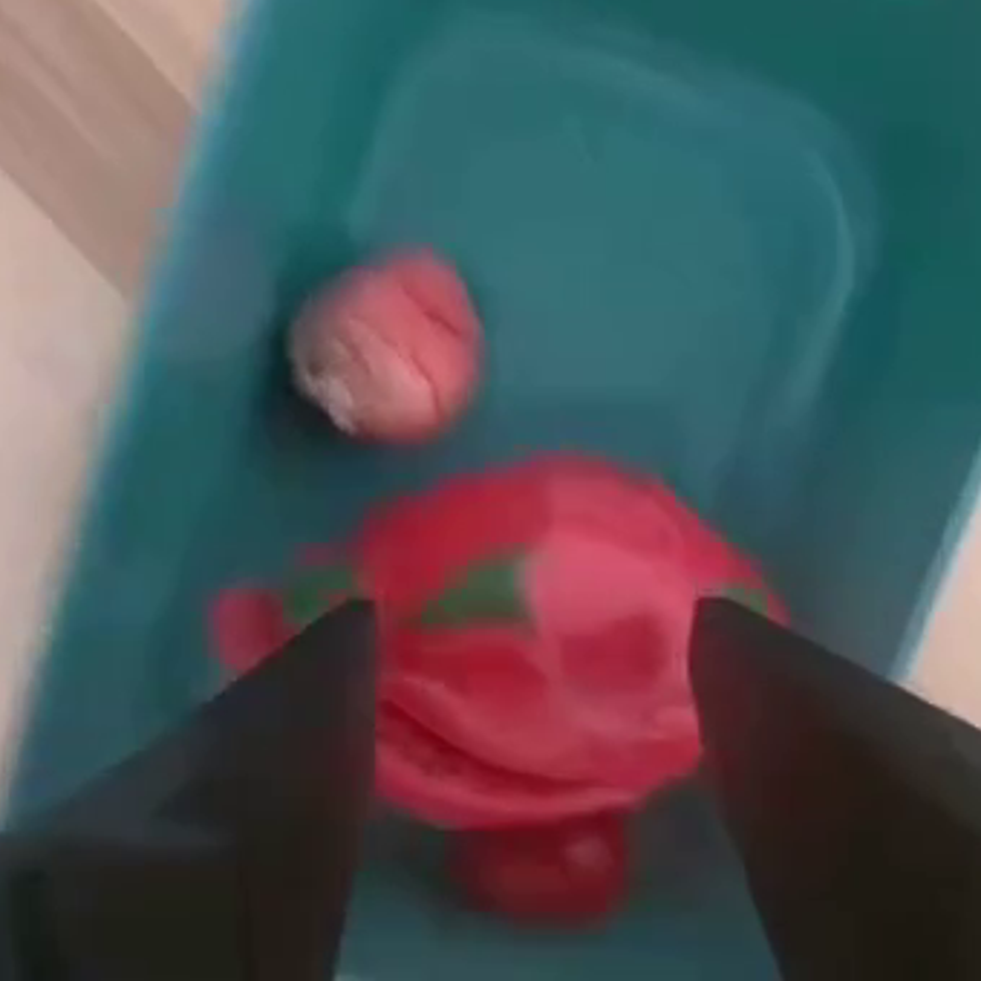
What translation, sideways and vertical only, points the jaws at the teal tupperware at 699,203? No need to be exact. right: 0.03m, up: 0.04m
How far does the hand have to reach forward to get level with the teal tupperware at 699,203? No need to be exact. 0.06m
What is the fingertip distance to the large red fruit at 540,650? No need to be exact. 0.01m
